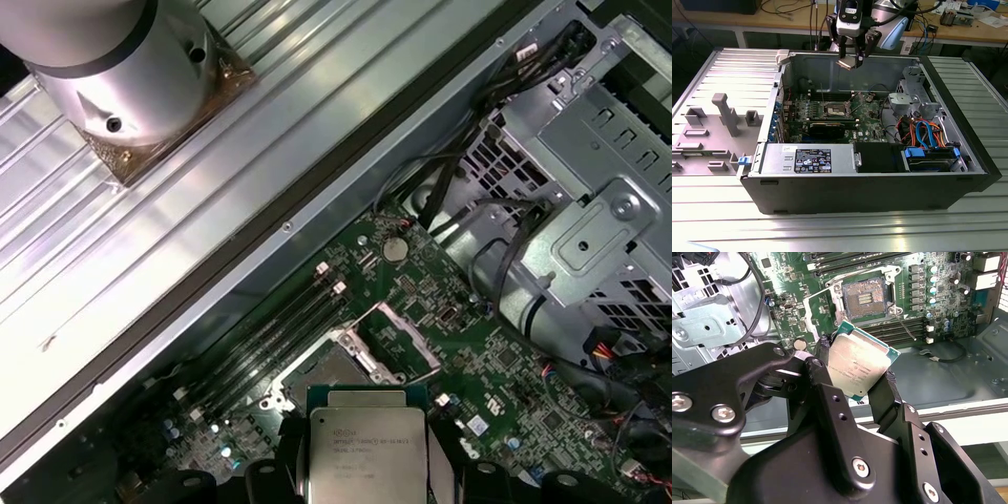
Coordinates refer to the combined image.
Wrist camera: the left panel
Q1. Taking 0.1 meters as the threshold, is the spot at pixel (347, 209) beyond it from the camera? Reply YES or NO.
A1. YES

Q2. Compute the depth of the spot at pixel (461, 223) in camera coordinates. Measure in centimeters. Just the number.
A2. 35.7

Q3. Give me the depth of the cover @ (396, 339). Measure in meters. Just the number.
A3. 0.333

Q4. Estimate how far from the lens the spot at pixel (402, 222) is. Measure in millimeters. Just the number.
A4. 341

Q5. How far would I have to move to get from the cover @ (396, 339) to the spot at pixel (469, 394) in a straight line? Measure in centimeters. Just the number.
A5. 7.1

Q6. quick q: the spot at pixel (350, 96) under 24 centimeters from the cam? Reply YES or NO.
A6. NO

